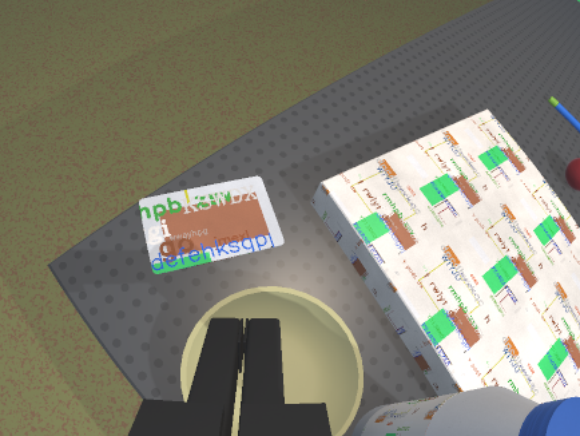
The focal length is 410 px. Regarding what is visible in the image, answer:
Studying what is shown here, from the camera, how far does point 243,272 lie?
0.828 feet

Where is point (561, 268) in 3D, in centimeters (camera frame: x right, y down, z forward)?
(21.3, 3.9, 27.3)

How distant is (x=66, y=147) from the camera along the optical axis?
3.689ft

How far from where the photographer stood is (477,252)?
262 millimetres

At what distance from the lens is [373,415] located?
21.0 centimetres

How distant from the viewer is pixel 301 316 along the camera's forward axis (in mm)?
234

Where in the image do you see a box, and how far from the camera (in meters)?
(481, 268), 0.257 meters

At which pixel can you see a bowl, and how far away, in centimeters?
(306, 352), 23.2 centimeters

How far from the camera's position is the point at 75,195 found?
1.060 m

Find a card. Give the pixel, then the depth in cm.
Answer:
(209,224), 26.2 cm

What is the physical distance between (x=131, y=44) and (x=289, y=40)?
0.617m

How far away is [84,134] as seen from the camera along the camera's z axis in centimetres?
116.0

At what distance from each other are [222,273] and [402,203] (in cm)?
12.5

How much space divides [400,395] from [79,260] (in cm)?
21.6

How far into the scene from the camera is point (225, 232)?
10.29 inches

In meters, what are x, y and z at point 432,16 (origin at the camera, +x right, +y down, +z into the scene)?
(0.755, -1.054, 1.910)
